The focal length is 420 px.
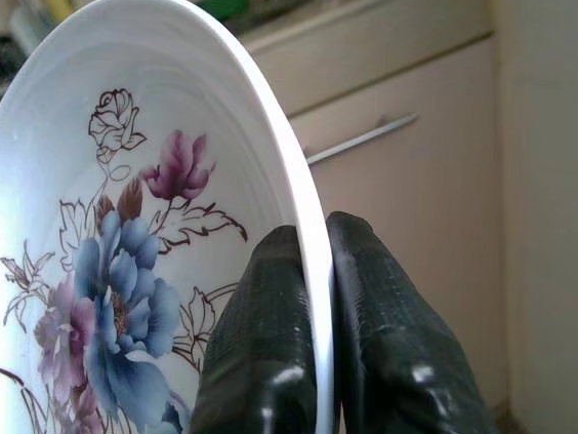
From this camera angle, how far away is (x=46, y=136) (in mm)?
170

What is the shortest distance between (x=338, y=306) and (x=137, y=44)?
0.368 feet

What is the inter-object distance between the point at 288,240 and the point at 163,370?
75 millimetres

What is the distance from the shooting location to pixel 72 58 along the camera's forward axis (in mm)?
150

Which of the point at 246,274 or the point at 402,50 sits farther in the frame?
the point at 402,50

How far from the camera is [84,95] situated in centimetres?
15.8

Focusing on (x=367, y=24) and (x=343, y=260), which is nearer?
(x=343, y=260)

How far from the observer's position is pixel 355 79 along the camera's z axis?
1.437ft

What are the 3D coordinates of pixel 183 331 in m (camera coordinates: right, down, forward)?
(-0.032, 0.035, 0.125)

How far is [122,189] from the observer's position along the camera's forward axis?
15.0 cm

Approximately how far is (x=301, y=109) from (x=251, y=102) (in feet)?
1.191

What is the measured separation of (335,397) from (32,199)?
16.8 centimetres

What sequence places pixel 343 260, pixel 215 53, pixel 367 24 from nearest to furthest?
pixel 343 260
pixel 215 53
pixel 367 24

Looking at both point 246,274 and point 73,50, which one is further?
point 73,50

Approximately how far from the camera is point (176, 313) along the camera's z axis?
128mm

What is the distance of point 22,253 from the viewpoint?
0.591ft

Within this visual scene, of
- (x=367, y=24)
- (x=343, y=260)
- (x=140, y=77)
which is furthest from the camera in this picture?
(x=367, y=24)

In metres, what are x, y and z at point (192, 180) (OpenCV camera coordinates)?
(-0.031, -0.012, 0.130)

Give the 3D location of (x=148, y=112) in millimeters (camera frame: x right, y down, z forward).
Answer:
(-50, -37, 143)

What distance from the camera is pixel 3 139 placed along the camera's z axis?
0.171 metres

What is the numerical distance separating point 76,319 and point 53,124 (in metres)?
0.080

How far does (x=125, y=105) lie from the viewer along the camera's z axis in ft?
0.493
